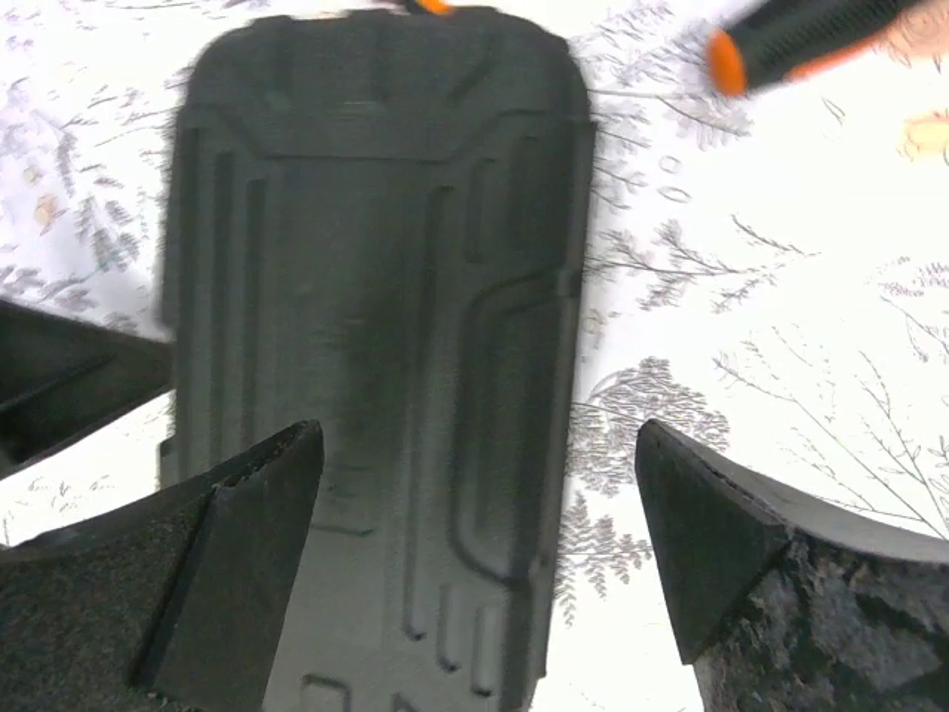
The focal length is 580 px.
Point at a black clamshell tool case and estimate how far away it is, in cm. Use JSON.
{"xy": [380, 171], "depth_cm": 17.6}
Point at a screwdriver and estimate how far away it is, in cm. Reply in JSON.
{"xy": [786, 40], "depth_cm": 18.0}
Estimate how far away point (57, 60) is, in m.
0.28
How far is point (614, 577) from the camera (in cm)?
23.8
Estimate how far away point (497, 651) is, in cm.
18.2
